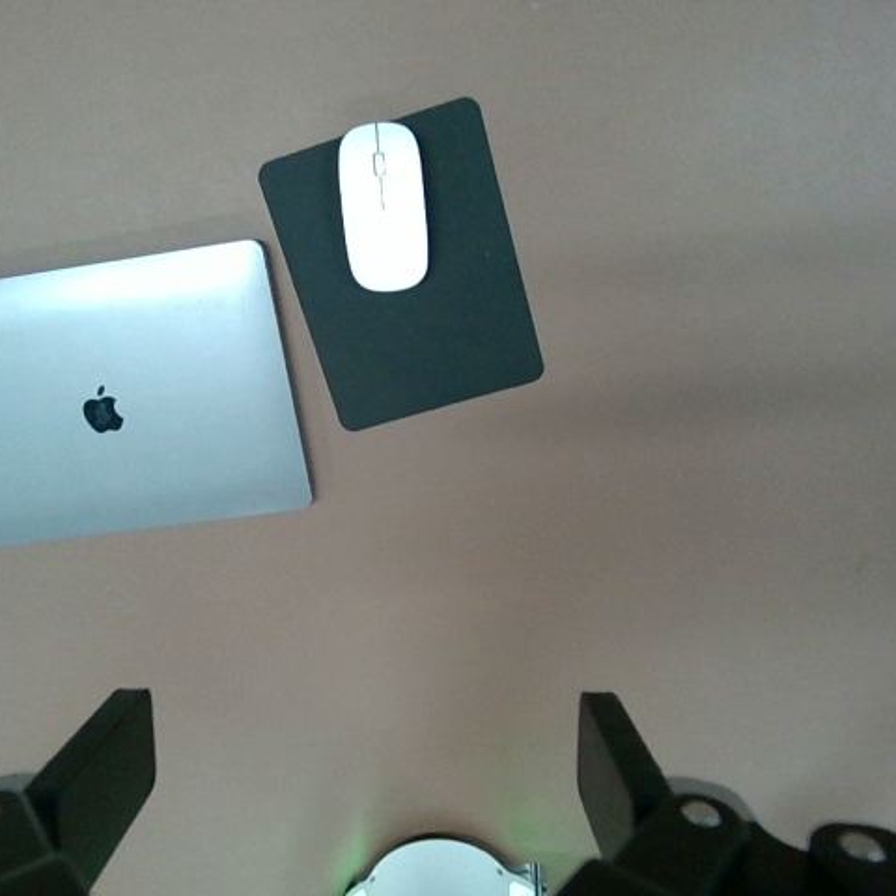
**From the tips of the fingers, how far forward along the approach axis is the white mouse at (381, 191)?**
about 356 mm

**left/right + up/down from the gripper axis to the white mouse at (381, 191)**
11 mm left / 215 mm up

